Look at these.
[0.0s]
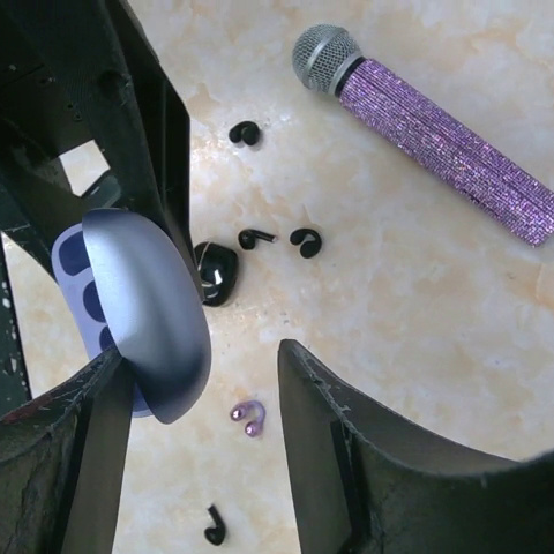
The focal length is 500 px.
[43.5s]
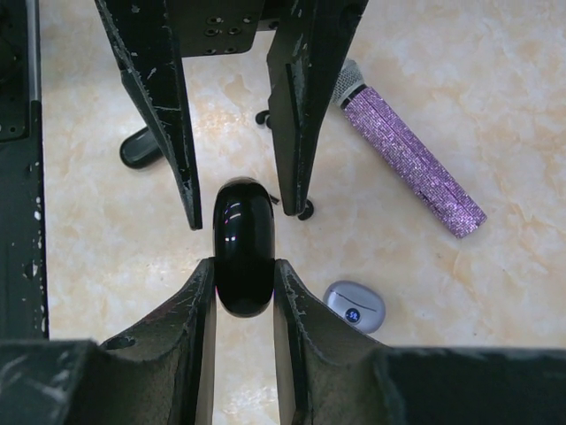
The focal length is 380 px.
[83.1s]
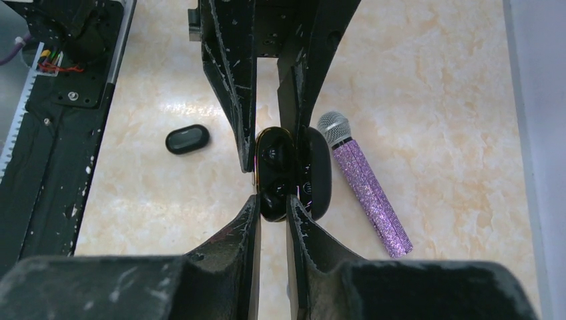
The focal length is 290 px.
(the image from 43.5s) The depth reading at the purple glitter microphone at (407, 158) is 391 millimetres.
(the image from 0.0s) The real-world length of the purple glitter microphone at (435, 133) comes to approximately 233 millimetres.
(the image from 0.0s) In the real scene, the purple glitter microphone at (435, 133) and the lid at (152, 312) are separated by 310 millimetres, point to point.
